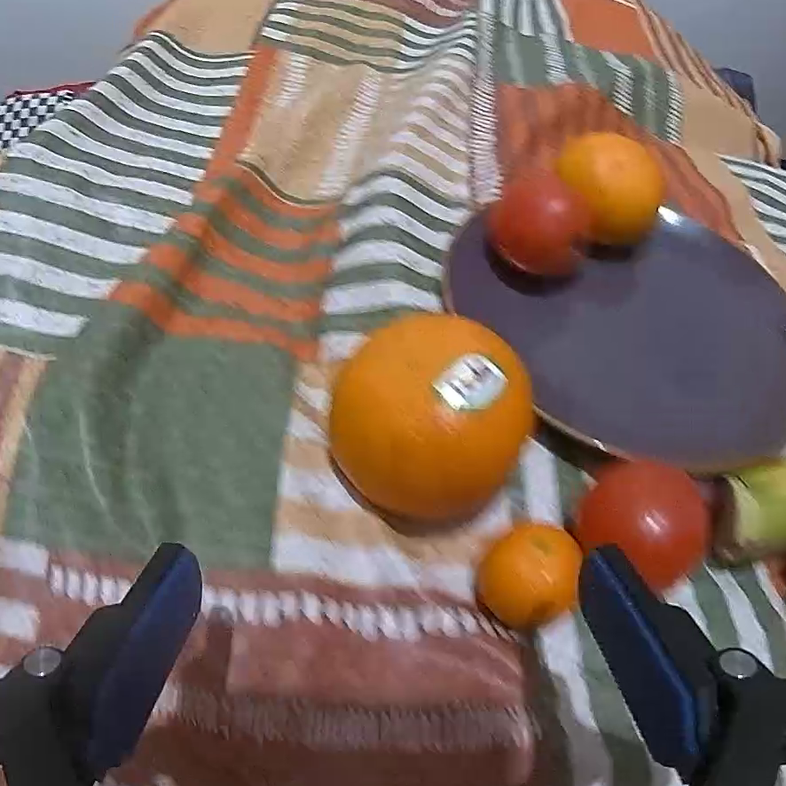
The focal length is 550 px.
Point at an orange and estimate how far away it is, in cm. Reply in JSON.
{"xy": [432, 405], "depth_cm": 15.0}
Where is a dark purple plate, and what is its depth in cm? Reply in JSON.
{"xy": [673, 354], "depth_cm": 23.1}
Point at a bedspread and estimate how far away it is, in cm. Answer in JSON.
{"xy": [368, 782], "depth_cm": 12.2}
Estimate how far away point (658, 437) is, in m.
0.20
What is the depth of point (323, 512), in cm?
17.3
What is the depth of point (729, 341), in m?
0.23
